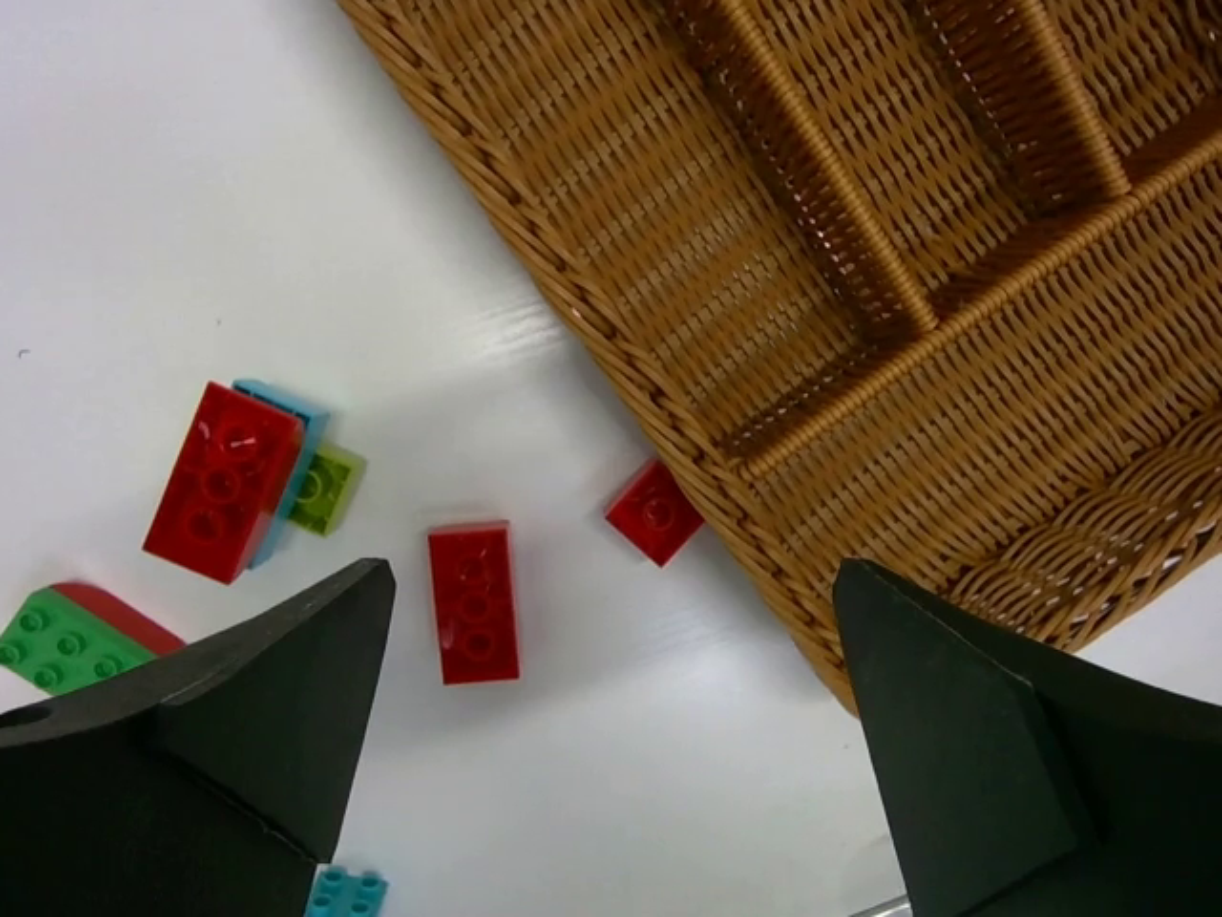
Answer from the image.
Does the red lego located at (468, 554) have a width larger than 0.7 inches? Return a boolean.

true

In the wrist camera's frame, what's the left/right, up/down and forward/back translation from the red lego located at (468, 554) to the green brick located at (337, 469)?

left: 2.1 inches, up: 1.4 inches and back: 0.1 inches

